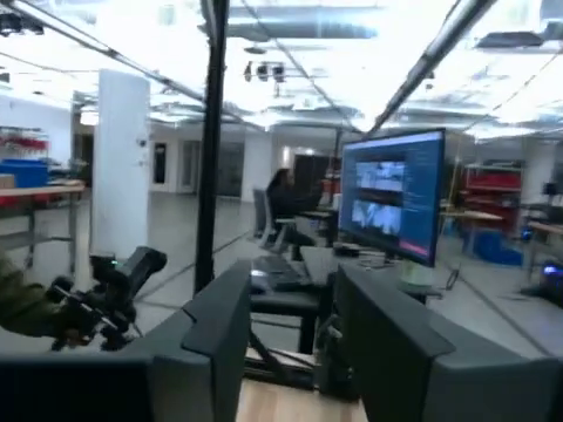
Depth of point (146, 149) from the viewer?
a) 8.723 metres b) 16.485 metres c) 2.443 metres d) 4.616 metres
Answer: d
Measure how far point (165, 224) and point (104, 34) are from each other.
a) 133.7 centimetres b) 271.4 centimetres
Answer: b
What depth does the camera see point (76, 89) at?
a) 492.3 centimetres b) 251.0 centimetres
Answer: a
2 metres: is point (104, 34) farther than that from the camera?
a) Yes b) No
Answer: a
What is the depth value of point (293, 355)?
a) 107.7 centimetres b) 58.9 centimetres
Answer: a
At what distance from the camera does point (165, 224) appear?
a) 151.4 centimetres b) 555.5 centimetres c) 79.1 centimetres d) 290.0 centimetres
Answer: b
